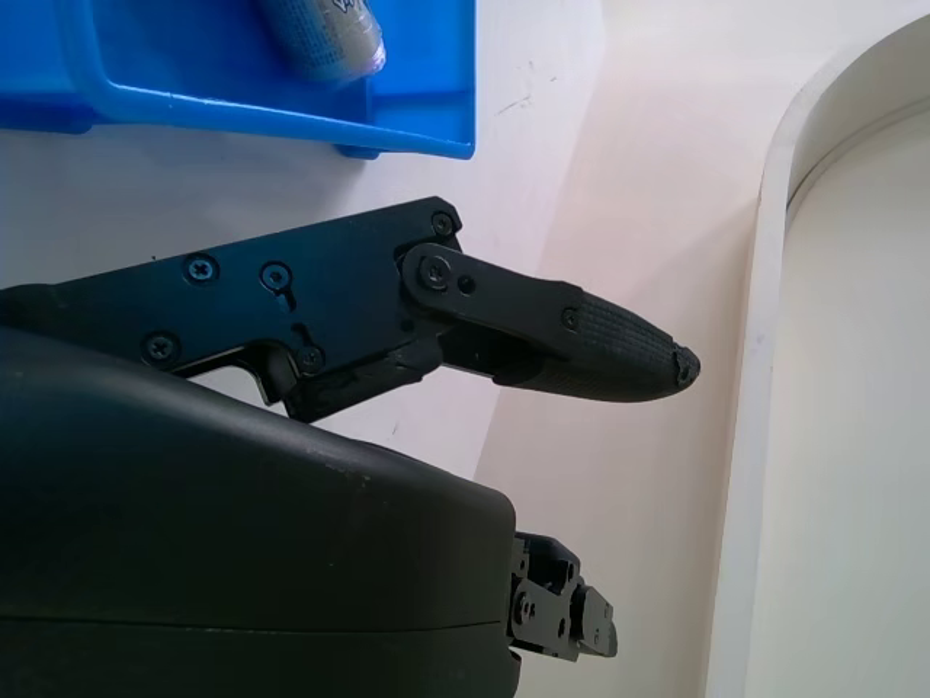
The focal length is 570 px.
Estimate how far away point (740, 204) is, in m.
0.958
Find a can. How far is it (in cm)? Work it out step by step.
Location: (330, 39)
Opposite edges: (276, 41), (382, 41)
Apparent size = 382 - 276 = 106 px
Actual size ≈ 4.9 cm
Depth = focal length × actual size / apparent size = 570 × 4.9 / 106 = 26.3 cm
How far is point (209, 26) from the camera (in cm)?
24.4
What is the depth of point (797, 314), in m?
0.871
